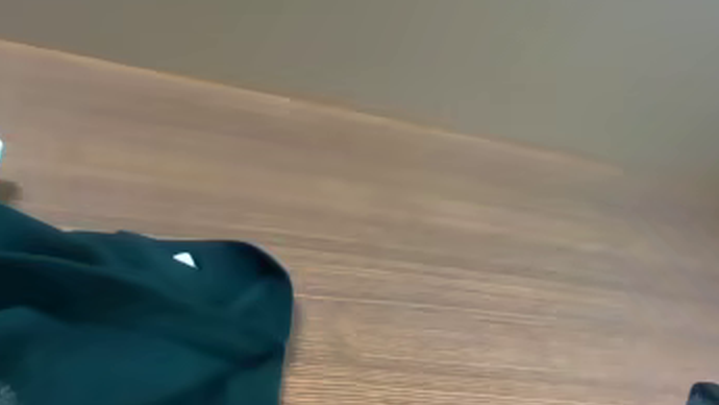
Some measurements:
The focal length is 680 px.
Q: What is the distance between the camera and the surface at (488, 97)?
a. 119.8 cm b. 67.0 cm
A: b
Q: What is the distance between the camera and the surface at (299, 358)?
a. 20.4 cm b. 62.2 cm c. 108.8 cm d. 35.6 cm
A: d
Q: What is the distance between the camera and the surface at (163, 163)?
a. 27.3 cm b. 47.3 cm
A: b
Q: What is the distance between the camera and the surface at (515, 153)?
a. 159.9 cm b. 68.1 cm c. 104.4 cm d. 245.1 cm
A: b
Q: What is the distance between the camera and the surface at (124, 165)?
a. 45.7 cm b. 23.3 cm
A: a
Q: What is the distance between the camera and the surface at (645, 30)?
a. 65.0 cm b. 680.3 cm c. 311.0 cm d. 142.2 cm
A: a
